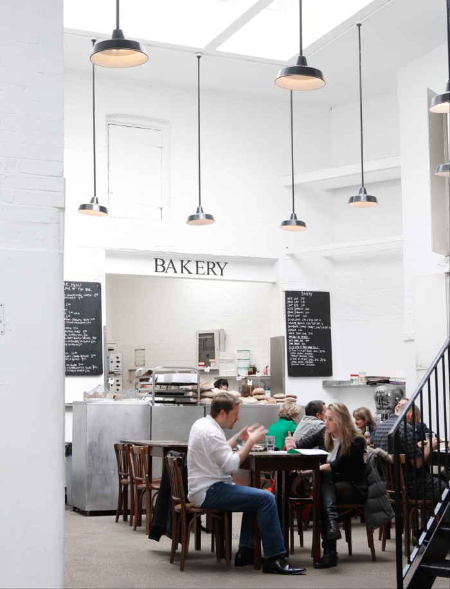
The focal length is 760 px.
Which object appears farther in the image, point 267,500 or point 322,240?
point 322,240

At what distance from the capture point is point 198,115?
36.0ft

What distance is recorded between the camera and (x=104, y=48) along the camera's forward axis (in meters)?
6.00

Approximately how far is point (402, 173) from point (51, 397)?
298 inches

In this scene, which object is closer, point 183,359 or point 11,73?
point 11,73

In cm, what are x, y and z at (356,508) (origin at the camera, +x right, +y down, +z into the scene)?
(102, 166, 593)

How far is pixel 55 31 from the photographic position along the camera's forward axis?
4328mm

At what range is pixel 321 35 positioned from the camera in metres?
9.96

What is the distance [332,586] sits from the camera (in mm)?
5023

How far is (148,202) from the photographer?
1129cm

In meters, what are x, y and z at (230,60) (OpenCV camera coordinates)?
(0.08, -3.30, 10.73)

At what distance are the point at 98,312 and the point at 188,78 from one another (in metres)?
3.73

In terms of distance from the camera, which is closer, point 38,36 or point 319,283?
point 38,36

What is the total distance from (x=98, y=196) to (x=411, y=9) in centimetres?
485

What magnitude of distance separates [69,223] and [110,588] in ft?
20.9

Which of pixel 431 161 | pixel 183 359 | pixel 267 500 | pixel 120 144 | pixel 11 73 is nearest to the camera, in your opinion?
pixel 11 73

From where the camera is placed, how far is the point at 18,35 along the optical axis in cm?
423

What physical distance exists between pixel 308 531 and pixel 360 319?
5.28 metres

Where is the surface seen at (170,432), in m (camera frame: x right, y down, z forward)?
(-0.62, 1.58, 8.70)

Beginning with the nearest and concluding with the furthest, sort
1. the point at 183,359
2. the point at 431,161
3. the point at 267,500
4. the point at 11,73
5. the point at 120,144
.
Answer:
the point at 11,73 → the point at 267,500 → the point at 431,161 → the point at 120,144 → the point at 183,359

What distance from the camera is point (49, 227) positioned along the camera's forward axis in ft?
13.9

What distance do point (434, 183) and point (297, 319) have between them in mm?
3495

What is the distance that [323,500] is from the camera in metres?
5.83
